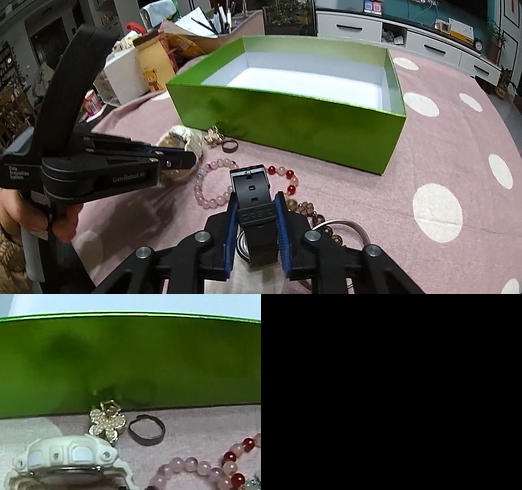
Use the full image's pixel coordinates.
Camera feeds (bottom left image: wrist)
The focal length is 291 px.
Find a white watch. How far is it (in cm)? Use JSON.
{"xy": [59, 480], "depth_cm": 13.4}
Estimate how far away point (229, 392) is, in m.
0.174
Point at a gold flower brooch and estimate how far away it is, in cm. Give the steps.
Pixel: (104, 421)
Edges: (89, 411), (124, 429)
Apparent span = sqrt((124 - 89)^2 + (429 - 411)^2) = 39 px
Real span: about 2.1 cm
Depth = focal length * real span / apparent span = 291 * 2.1 / 39 = 15.7 cm
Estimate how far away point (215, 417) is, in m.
0.184
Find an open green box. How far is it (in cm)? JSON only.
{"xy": [135, 357], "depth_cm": 13.5}
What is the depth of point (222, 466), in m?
0.165
